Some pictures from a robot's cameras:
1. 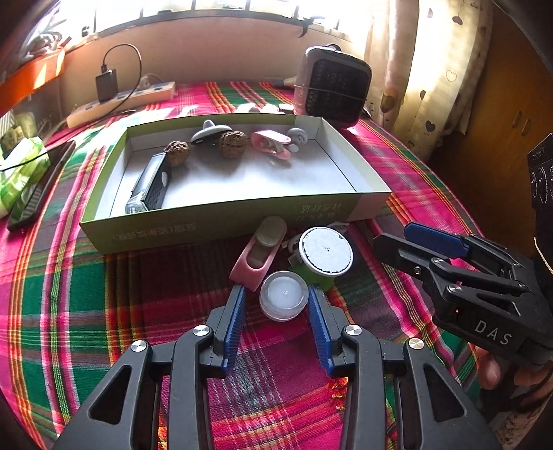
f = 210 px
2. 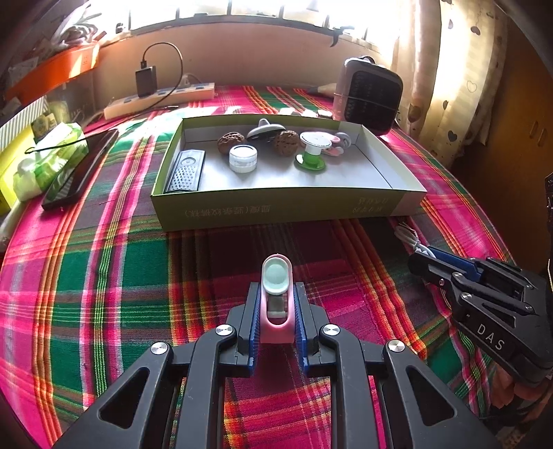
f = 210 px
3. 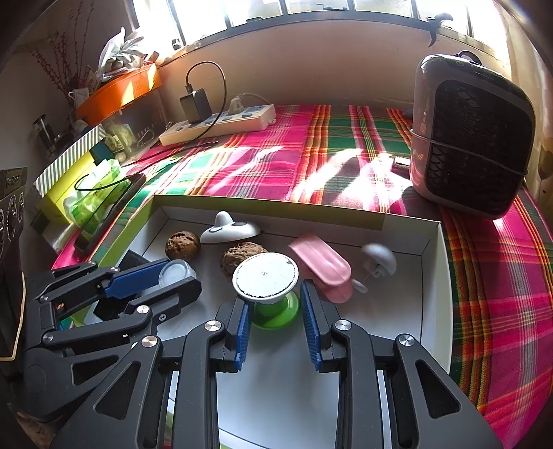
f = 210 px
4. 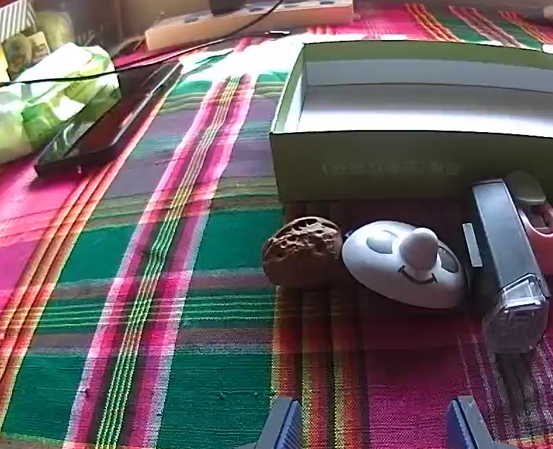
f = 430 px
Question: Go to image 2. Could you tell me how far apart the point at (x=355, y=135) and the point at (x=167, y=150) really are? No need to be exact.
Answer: Best guess: 247 millimeters.

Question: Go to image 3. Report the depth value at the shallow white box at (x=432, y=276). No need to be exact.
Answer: It's about 99 millimeters away.

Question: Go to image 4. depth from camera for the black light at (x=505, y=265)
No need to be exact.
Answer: Estimated at 121 millimeters.

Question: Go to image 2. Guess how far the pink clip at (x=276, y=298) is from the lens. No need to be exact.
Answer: Estimated at 108 millimeters.

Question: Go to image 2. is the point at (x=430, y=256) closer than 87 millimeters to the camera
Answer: No.

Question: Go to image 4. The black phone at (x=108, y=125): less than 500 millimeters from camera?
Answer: Yes.

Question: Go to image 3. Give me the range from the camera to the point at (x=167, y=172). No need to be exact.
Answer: 294 millimeters from the camera.

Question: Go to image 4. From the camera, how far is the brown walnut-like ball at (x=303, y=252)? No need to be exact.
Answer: That's 146 millimeters.

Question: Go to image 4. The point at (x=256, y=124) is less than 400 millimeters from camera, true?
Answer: Yes.

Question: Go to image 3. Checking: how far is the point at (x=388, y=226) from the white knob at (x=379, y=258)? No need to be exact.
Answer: Roughly 24 millimeters in a straight line.

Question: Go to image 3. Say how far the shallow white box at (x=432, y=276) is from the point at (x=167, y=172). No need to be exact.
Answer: Roughly 347 millimeters.

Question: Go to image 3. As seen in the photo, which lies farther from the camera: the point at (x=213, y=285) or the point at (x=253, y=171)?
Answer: That would be the point at (x=253, y=171).

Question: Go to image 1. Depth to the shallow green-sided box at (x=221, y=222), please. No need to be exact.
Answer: About 132 millimeters.

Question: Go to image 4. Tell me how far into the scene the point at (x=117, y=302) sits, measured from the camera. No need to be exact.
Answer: Somewhere near 174 millimeters.

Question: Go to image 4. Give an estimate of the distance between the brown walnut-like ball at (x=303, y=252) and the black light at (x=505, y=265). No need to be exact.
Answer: That's roughly 67 millimeters.

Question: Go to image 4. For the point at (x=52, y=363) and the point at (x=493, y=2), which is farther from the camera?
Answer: The point at (x=493, y=2) is the more distant one.

